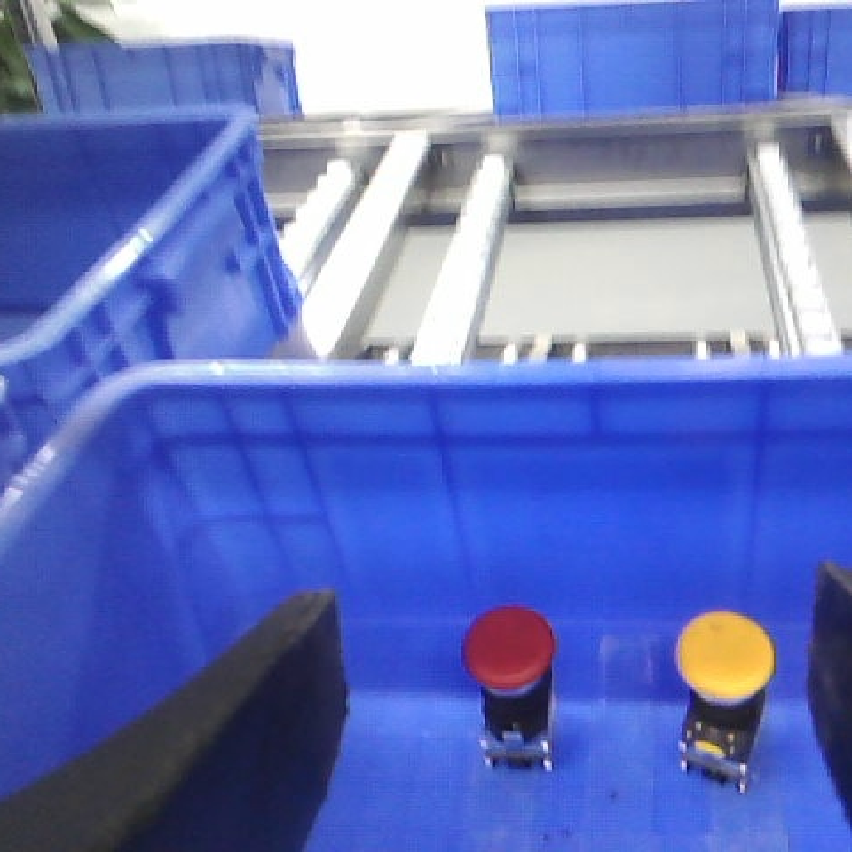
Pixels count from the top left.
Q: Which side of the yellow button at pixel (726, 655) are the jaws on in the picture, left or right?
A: Left
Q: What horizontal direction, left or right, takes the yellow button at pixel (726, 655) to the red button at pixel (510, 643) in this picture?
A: Left
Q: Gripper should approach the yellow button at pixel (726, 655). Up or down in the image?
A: Down
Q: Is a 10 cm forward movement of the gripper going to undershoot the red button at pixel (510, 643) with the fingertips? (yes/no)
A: Yes
